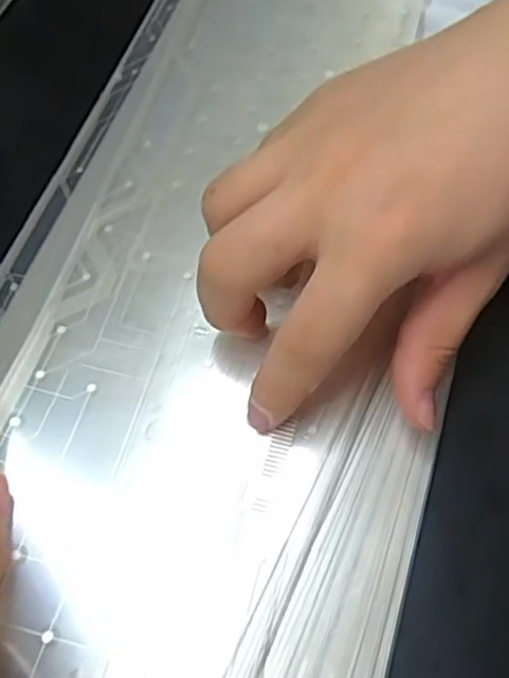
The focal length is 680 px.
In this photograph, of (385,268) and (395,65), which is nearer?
(385,268)

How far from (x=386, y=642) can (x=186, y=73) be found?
249mm

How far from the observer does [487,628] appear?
0.22m

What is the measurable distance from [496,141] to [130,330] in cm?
14.4

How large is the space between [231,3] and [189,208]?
0.12 metres

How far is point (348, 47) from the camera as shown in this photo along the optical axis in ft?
0.99

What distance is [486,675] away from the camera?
0.702 feet

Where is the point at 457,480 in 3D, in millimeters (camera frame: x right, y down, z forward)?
(72, 50, 238)

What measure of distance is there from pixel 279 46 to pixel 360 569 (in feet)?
0.75

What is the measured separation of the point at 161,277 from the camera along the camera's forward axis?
0.27 metres

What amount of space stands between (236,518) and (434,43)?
17.0 cm

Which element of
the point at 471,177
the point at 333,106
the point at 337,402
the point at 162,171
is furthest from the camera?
the point at 162,171

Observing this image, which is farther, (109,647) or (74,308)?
(74,308)

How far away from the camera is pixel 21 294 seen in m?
0.28

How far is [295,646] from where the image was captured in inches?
8.50

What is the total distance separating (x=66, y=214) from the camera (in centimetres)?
28.9

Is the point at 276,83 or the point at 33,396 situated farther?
the point at 276,83

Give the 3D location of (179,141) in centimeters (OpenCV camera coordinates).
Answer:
(-3.2, -8.6, 29.3)

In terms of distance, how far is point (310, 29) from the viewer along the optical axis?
0.31 m

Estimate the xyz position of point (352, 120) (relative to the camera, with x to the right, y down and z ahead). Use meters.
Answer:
(0.031, -0.068, 0.205)

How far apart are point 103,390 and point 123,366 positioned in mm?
11

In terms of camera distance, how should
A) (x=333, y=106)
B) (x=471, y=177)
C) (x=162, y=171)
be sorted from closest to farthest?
(x=471, y=177)
(x=333, y=106)
(x=162, y=171)

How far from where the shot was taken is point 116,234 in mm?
275
